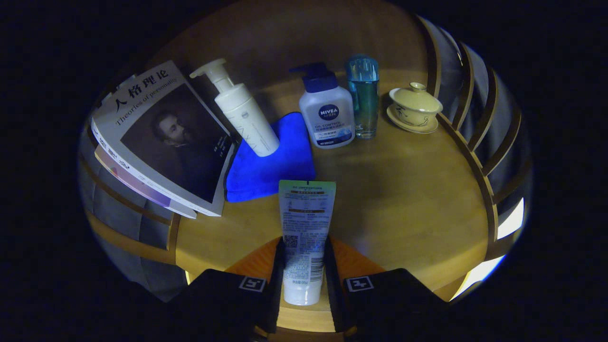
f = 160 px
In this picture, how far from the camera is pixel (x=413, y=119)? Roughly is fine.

Close to 6in.

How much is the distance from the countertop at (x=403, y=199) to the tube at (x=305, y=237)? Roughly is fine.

I'd say 5in.

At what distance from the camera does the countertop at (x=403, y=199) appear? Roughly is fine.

6in, roughly.

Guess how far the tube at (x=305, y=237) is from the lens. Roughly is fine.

5in from the camera.

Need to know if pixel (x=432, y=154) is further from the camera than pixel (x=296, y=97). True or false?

false

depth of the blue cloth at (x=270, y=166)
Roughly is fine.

Approximately 9in.

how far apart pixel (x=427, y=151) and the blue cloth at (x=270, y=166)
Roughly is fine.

That's roughly 9in.

